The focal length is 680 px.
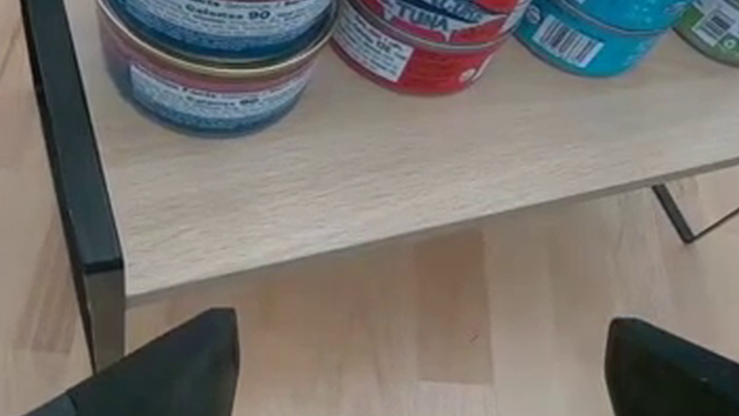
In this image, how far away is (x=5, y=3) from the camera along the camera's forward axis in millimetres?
423

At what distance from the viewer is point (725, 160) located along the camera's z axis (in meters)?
0.33

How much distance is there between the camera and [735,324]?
1.540 feet

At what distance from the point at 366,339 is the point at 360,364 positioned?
0.60 inches

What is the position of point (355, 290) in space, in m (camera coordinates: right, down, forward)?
(-0.008, 0.049, 0.399)

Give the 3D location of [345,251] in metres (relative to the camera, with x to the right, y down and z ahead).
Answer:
(-0.009, 0.016, 0.249)

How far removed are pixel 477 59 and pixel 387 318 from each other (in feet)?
0.57

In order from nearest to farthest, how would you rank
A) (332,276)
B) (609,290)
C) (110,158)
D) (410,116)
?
(110,158)
(410,116)
(332,276)
(609,290)

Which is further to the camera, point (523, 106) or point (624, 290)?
point (624, 290)

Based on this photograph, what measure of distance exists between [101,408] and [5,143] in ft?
1.19

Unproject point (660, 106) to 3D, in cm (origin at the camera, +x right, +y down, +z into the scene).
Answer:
(14.2, -5.0, 33.2)

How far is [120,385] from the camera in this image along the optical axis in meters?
0.07

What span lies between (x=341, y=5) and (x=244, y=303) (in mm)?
180

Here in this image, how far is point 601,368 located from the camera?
1.387 feet

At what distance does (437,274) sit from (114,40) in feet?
0.83

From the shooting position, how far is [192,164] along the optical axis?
0.799 ft

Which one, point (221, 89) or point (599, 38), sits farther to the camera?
point (599, 38)

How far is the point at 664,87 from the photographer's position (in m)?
0.34

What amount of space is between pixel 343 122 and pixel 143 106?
7.6 cm

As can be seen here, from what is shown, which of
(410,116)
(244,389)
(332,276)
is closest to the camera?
(410,116)

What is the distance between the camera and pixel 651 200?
1.649 feet

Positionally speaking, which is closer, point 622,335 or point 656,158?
point 622,335

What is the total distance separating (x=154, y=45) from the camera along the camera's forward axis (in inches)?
8.33
